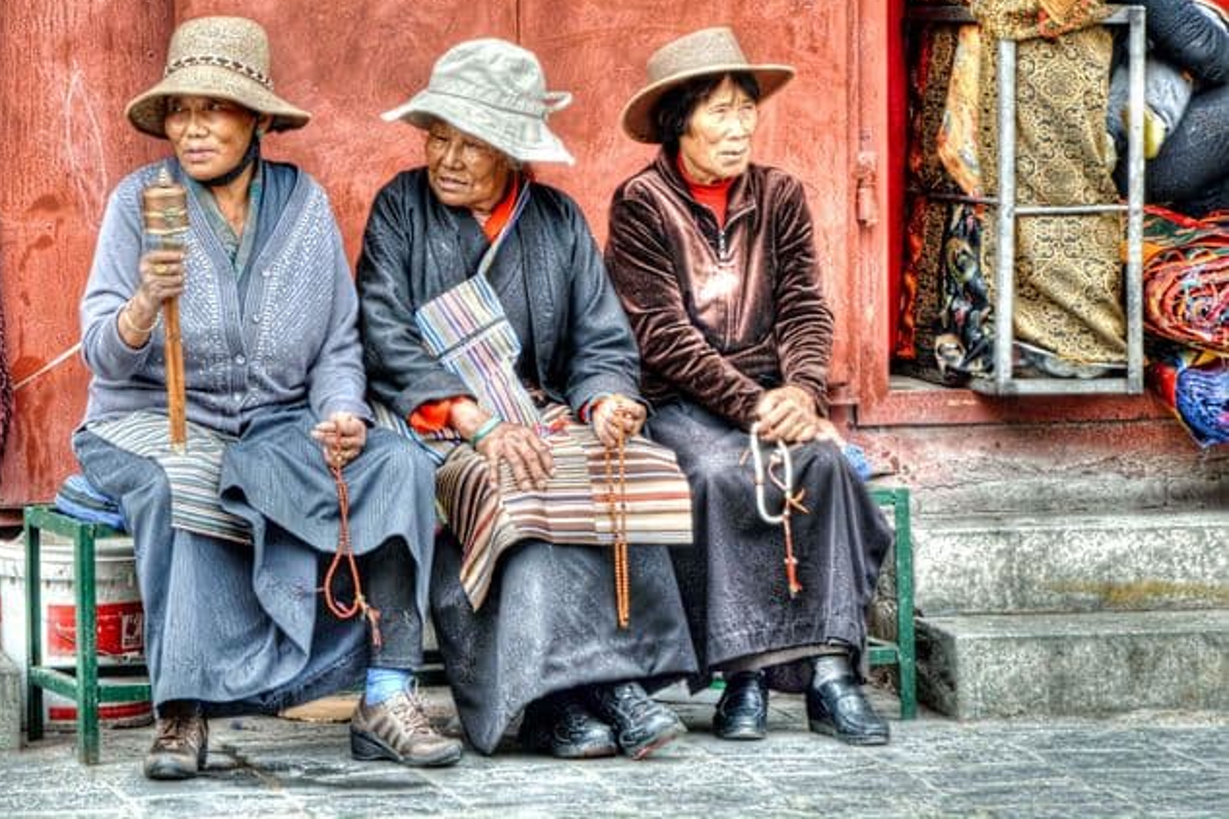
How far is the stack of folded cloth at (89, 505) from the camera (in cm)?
1118.8
